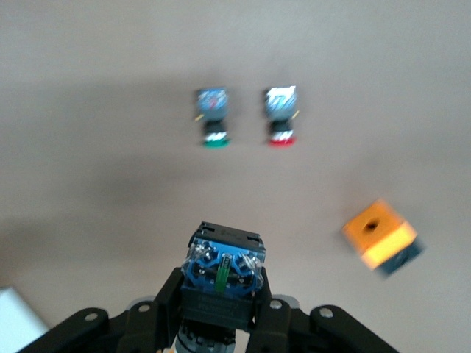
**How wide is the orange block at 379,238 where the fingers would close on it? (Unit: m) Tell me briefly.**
Approximately 0.080 m.

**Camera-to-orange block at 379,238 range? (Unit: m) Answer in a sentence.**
It's roughly 0.409 m from the lens.

